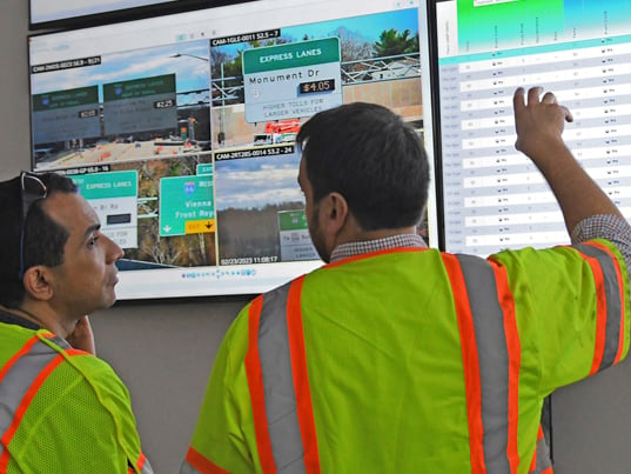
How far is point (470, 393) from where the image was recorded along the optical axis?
1.17m

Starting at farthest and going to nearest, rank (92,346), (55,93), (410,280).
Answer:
(55,93), (92,346), (410,280)

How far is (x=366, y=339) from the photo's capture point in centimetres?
119

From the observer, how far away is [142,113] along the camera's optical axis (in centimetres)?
265

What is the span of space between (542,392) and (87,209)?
2.98 ft

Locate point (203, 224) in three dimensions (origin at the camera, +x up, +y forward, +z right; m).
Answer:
(0.04, 2.55, -0.32)

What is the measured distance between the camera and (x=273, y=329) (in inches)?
47.7

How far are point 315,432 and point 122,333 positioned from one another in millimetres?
1614

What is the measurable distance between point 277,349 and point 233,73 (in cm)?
150

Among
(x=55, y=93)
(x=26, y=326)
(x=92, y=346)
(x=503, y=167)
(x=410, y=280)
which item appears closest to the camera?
(x=410, y=280)

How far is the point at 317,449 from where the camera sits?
1.19 m

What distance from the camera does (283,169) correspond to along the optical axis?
2.49 m

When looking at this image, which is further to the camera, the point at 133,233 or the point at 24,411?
the point at 133,233

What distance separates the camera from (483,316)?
1179 mm

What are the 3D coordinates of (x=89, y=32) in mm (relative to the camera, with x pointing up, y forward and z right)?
(628, 2721, -693)

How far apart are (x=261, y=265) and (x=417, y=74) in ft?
2.20

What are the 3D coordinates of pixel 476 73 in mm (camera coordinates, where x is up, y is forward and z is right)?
(423, 2323, 417)

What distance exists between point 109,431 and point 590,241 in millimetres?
788

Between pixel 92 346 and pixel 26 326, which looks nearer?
pixel 26 326

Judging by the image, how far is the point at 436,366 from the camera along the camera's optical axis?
46.0 inches

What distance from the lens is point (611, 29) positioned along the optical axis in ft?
7.24

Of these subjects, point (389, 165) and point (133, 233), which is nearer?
point (389, 165)

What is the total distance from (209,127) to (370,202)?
4.68 feet
